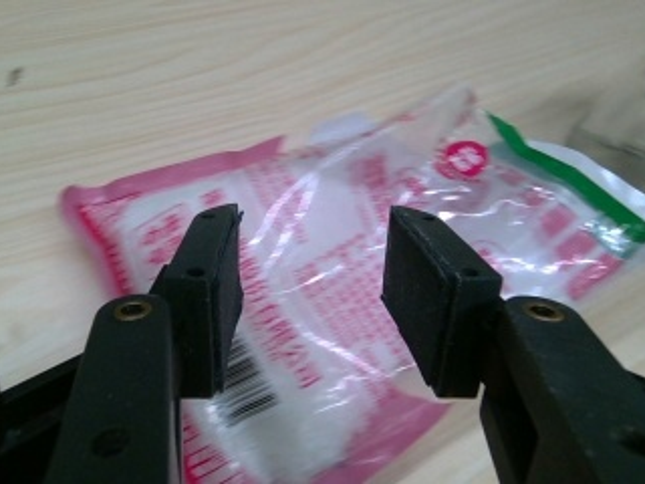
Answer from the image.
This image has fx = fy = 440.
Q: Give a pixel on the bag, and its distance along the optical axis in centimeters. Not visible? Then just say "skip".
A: (x=333, y=263), 17.0 cm
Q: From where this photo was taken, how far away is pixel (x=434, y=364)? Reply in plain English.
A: Its depth is about 8.7 cm.
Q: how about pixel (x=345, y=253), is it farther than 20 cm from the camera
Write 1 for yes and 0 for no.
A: 0
